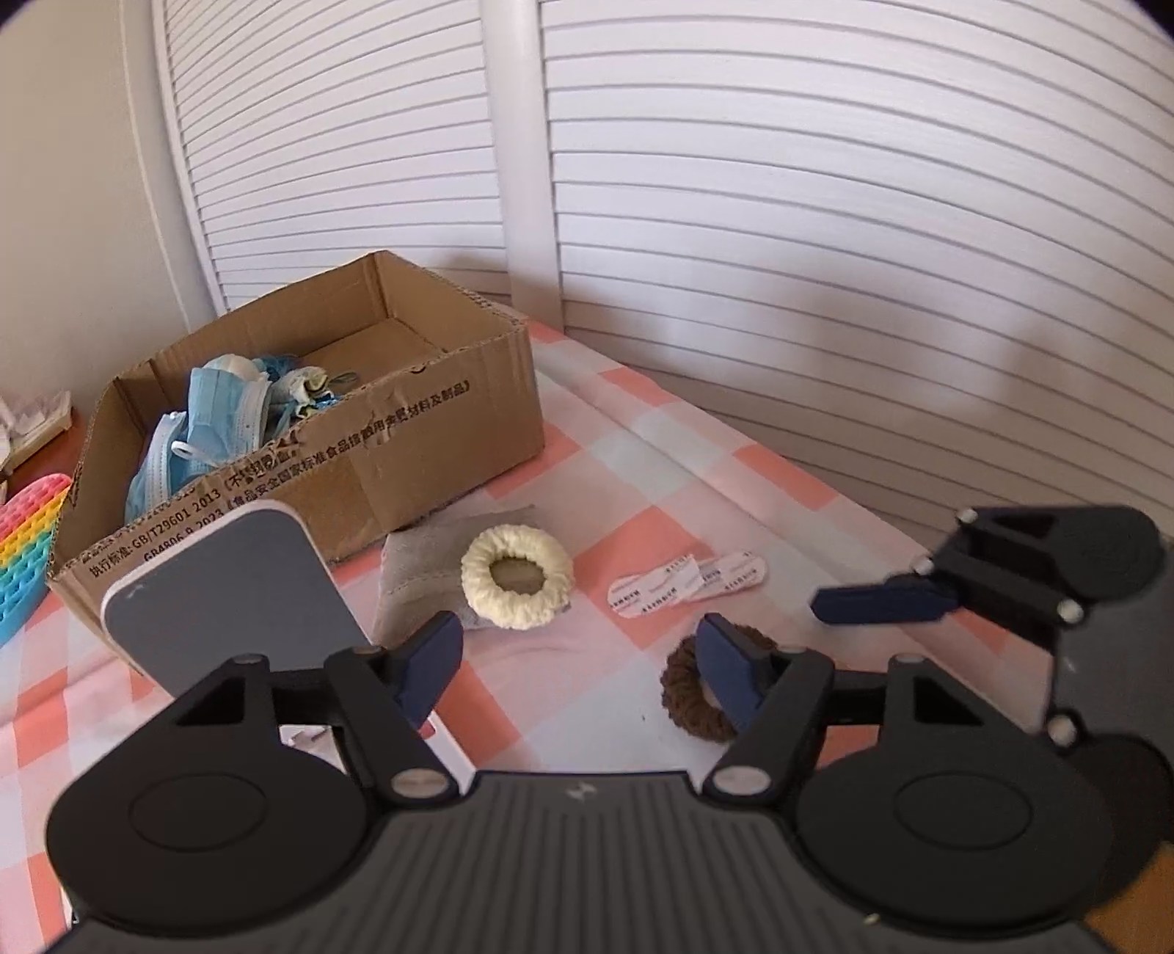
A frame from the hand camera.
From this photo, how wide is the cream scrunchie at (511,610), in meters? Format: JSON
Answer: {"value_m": 0.042}
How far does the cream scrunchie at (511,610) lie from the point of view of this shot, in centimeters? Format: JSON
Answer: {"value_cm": 19.2}
